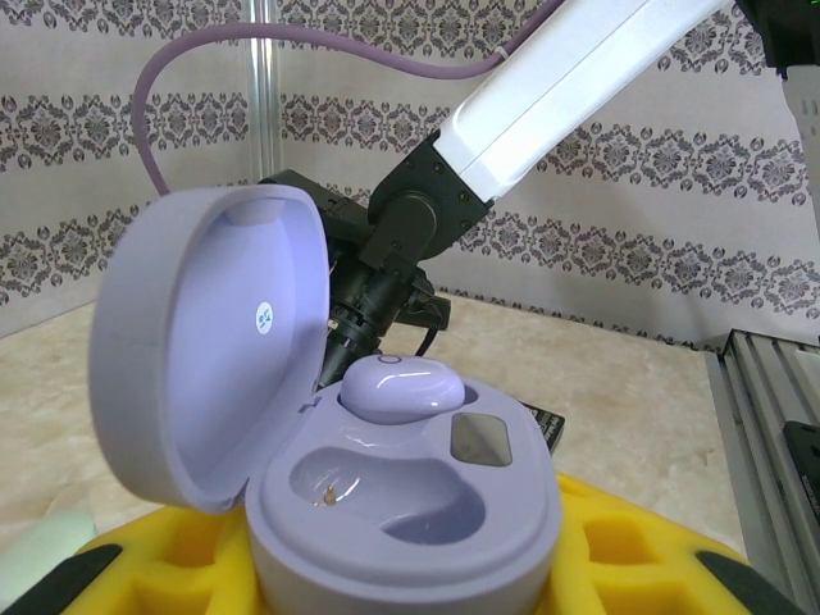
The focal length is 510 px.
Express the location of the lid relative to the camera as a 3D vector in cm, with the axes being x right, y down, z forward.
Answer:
[-2.7, 0.3, 7.0]
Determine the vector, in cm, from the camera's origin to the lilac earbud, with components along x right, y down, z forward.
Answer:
[-0.2, 1.3, 8.1]
